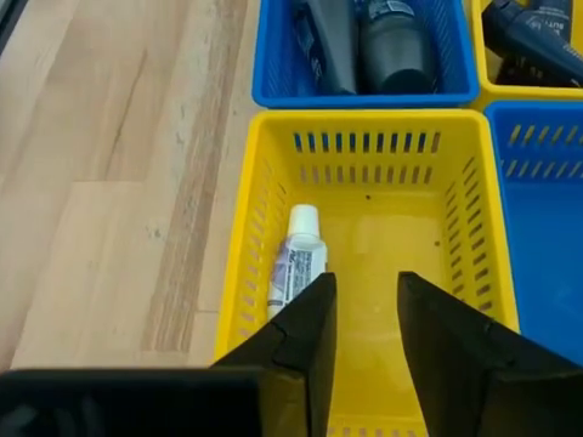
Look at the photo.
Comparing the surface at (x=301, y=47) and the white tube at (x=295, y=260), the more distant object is the surface at (x=301, y=47).
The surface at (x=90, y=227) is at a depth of 24.5 cm.
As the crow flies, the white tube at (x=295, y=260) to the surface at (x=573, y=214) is 16.1 cm.
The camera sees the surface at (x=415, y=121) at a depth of 18.4 cm.
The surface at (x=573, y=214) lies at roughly 20.9 cm from the camera.
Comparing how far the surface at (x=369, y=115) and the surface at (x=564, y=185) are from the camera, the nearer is the surface at (x=369, y=115).
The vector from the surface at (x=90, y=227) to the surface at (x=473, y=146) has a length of 22.0 cm.
